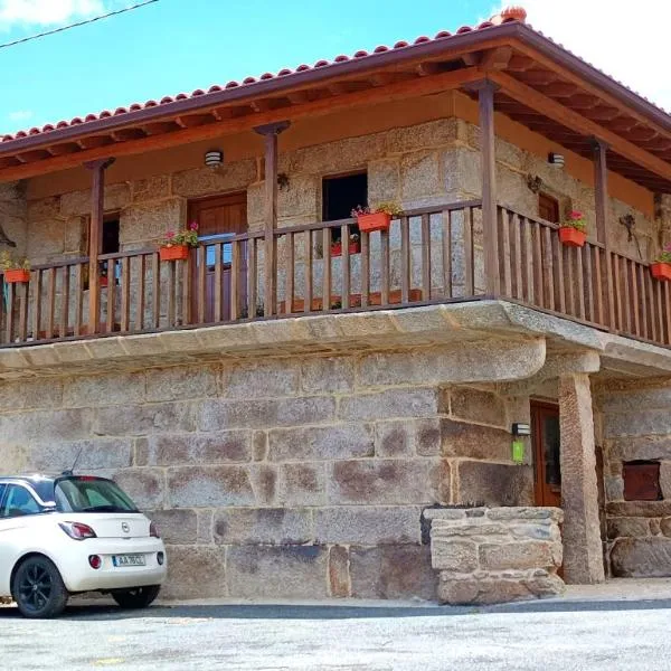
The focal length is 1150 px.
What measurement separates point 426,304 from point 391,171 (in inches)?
88.3

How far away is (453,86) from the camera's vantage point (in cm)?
1035

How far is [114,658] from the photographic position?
22.6ft

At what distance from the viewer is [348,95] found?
10766mm

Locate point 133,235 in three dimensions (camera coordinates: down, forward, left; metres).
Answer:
(-1.17, 13.49, 2.36)

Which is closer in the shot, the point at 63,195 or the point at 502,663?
the point at 502,663

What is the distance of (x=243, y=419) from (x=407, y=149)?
322 cm

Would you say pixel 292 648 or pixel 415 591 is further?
pixel 415 591

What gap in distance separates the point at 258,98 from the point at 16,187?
481cm

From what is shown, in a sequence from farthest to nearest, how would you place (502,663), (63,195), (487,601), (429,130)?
(63,195) → (429,130) → (487,601) → (502,663)

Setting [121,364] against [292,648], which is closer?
[292,648]

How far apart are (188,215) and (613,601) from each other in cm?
664

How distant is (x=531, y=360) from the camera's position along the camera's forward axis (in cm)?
1026

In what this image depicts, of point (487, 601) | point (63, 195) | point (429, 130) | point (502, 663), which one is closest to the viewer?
point (502, 663)

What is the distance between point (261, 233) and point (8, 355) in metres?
3.21

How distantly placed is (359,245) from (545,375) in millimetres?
2293

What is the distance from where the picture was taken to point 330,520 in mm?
10891

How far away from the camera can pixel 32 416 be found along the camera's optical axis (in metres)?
12.9

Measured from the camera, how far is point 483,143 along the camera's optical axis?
1016 cm

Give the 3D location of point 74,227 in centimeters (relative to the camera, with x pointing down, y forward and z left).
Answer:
(-131, 1398, 316)

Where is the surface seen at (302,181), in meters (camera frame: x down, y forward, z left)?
(-1.65, 12.41, 0.35)

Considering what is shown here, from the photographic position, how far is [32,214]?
47.1 ft

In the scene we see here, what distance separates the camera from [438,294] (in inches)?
450
